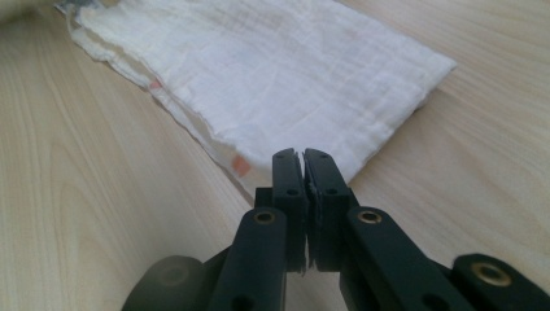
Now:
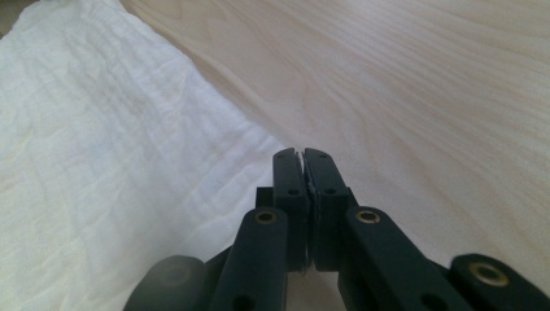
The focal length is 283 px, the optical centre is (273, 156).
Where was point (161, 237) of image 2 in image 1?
[239, 209]
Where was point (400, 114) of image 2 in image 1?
[450, 115]
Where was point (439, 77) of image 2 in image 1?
[484, 84]
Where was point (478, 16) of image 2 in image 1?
[519, 33]
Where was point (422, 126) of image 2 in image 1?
[471, 126]
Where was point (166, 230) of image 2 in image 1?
[243, 203]
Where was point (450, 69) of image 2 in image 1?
[495, 78]
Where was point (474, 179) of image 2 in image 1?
[521, 172]
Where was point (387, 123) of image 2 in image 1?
[438, 122]
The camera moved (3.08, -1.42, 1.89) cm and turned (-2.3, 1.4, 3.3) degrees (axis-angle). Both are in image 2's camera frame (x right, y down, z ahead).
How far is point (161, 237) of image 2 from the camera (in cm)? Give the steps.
Same point in image 1: (239, 209)
Lens distortion: small
Corrected for the turn = (239, 209) rotated by (2.3, -1.4, -3.3) degrees = (235, 200)
Disparity in x = 235 − 161 = 74 px
Pixels from centre = 235 − 273 = -38 px
Depth = (focal length × move right − pixels from centre × move ahead) ÷ disparity = (283 × 3.08 − (-38) × 1.89) ÷ 74 = (871.64 − (-71.82)) ÷ 74 = 943.46 ÷ 74 = 12.7 cm
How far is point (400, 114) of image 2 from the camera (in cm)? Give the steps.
Same point in image 1: (450, 115)
Lens distortion: small
Corrected for the turn = (450, 115) rotated by (2.3, -1.4, -3.3) degrees = (439, 94)
Disparity in x = 439 − 400 = 39 px
Pixels from centre = 439 − 273 = 166 px
Depth = (focal length × move right − pixels from centre × move ahead) ÷ disparity = (283 × 3.08 − 166 × 1.89) ÷ 39 = (871.64 − 313.74) ÷ 39 = 557.9 ÷ 39 = 14.3 cm
